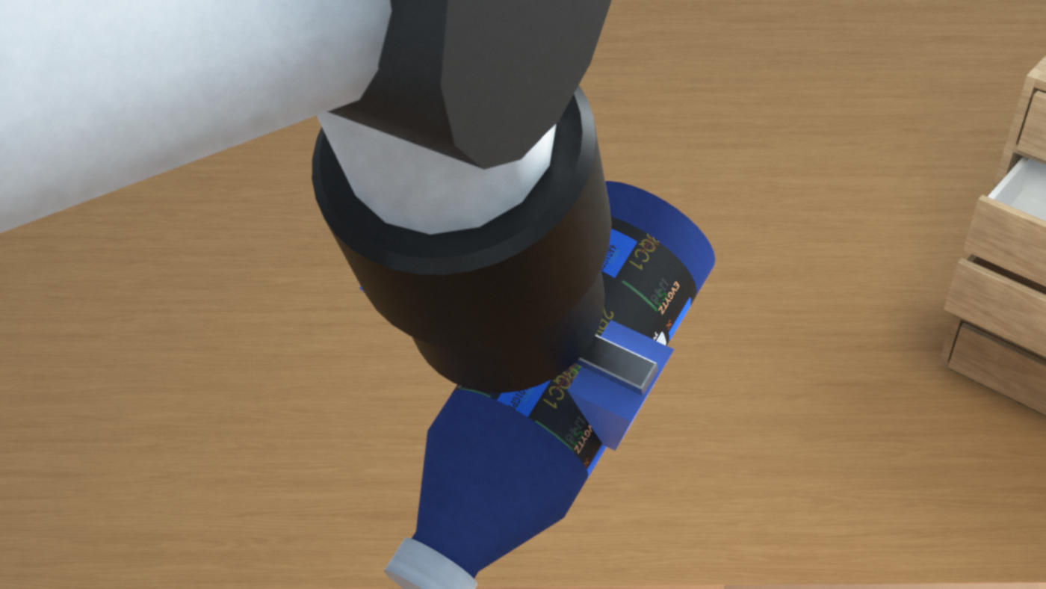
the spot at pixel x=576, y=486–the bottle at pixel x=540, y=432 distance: 0.027 m.
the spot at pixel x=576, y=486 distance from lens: 0.457 m.
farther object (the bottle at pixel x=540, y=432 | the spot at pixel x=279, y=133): The spot at pixel x=279, y=133.
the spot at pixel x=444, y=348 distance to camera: 0.376 m.
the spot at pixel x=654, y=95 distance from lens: 2.631 m.
